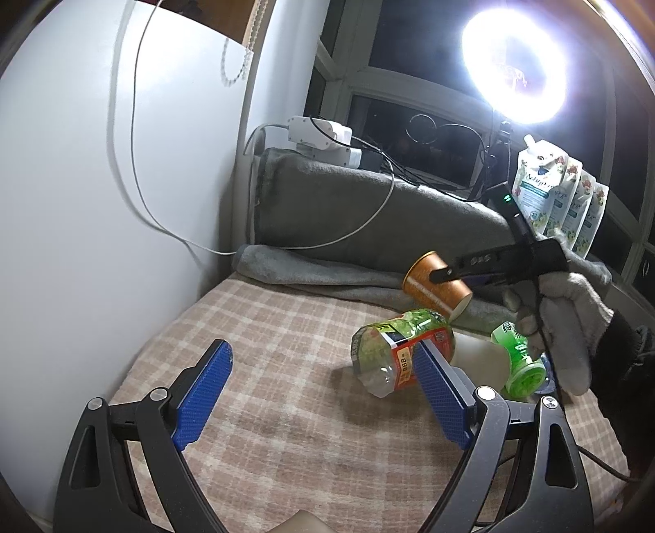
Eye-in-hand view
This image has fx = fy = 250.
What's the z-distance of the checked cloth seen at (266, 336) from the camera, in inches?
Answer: about 11.8in
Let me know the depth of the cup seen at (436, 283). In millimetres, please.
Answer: about 303mm
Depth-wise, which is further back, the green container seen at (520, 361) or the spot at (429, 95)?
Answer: the spot at (429, 95)
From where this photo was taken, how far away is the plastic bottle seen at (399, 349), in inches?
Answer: about 8.6in
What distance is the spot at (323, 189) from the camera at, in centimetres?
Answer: about 38.2cm
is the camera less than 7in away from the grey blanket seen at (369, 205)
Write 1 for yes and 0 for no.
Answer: 0
